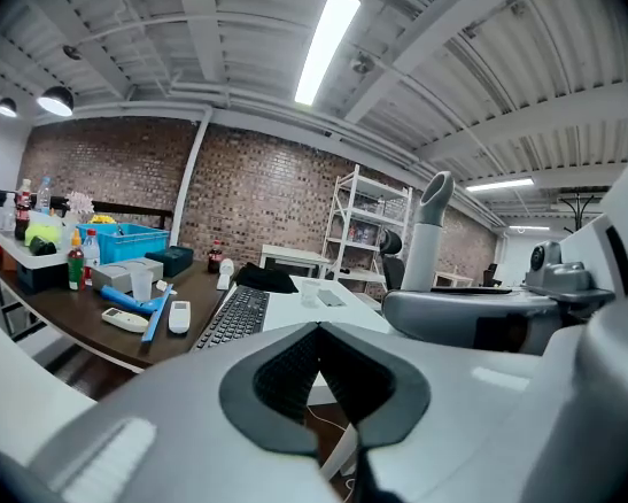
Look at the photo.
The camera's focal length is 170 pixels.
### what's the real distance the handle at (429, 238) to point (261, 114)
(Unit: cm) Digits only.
291.2

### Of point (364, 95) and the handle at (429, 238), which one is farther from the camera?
point (364, 95)

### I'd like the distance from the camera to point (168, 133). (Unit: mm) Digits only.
1735

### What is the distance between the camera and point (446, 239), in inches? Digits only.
141.5

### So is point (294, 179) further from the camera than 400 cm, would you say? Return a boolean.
False

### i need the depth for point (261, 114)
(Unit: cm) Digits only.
204.9

